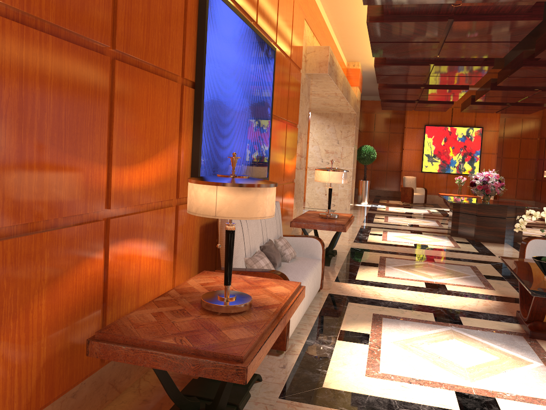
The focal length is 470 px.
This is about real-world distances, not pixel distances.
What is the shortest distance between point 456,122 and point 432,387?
15588 millimetres

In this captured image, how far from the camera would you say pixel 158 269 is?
2948 mm

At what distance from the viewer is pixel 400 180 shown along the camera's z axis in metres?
19.8

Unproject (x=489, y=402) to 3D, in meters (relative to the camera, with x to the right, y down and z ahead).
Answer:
(1.31, 1.30, 2.85)

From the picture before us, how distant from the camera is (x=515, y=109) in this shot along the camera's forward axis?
14.6 metres

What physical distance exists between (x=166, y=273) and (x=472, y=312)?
123 inches

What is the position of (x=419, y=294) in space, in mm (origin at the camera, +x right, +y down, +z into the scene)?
(1599, 1178, 5142)

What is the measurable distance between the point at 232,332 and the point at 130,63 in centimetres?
149

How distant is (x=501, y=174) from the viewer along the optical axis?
61.7 ft

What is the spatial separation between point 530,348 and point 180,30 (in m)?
3.57

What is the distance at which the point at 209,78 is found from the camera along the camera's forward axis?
3.41 meters

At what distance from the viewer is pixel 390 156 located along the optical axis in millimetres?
19832

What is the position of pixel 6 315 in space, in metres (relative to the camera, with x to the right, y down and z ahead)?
(-1.00, 0.49, 1.78)

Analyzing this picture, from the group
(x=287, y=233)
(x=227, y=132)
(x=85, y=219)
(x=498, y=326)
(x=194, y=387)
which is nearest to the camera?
(x=85, y=219)

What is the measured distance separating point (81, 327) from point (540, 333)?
363 cm

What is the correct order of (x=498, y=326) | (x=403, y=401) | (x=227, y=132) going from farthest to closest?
1. (x=498, y=326)
2. (x=227, y=132)
3. (x=403, y=401)

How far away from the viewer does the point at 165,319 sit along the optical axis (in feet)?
7.36

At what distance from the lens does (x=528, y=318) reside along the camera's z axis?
4085mm

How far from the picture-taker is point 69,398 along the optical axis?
2254mm

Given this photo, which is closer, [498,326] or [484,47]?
[498,326]

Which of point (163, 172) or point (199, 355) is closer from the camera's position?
point (199, 355)

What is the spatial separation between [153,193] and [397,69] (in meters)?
7.72

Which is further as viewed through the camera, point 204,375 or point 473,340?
point 473,340
